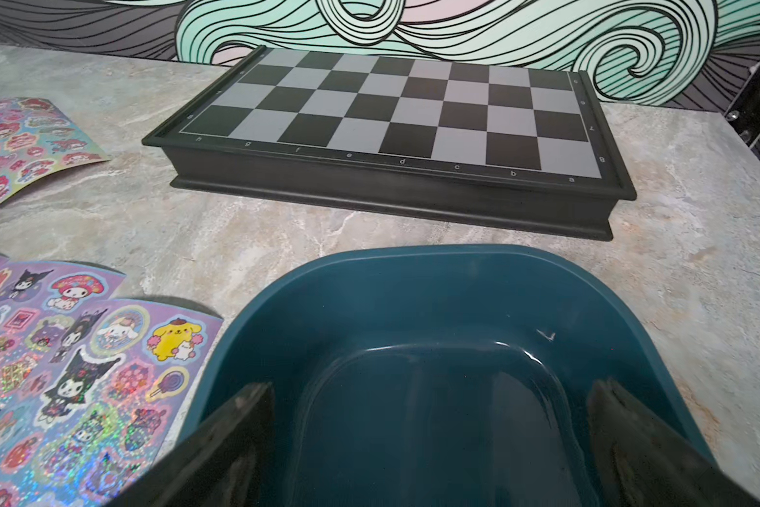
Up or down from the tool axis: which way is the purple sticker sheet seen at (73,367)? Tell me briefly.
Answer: Move the gripper down.
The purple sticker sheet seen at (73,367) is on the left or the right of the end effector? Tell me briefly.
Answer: Confirmed: left.
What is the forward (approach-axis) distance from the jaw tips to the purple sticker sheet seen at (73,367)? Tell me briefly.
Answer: The purple sticker sheet seen at (73,367) is 5.7 centimeters ahead.
